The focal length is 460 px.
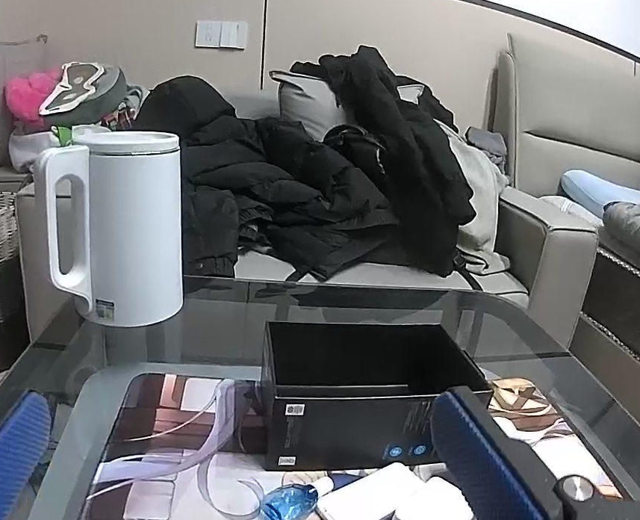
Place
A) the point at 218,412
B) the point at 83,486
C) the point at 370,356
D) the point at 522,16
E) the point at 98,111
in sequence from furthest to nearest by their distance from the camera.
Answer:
the point at 522,16, the point at 98,111, the point at 370,356, the point at 218,412, the point at 83,486

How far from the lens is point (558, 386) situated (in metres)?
0.476

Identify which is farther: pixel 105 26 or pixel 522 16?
pixel 522 16

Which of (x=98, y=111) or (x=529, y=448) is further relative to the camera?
(x=98, y=111)

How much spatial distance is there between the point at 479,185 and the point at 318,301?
2.184 feet

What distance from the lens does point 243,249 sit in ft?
3.389

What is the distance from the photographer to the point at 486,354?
544 millimetres

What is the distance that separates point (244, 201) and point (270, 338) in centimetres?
70.7

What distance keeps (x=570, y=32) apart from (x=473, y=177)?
111.2 cm

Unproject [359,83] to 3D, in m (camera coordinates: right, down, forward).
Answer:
(0.115, -0.458, 1.138)

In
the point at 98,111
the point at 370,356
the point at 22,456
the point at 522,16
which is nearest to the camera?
the point at 22,456

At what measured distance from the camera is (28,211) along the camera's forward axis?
749 mm

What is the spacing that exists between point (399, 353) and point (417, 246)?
0.631 m

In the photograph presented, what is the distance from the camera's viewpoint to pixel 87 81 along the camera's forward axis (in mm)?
1183

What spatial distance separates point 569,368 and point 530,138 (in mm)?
1202

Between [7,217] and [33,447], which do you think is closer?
[33,447]

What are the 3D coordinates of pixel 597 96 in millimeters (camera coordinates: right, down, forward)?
(1150, -636, 1519)

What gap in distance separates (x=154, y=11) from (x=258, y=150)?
2.248 ft

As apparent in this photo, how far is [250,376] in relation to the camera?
1.463 feet

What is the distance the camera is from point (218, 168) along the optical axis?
108.3cm

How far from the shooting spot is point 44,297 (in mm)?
789

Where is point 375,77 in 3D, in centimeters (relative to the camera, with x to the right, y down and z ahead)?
(15.6, -47.1, 112.7)

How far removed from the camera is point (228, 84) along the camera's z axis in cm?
144.1
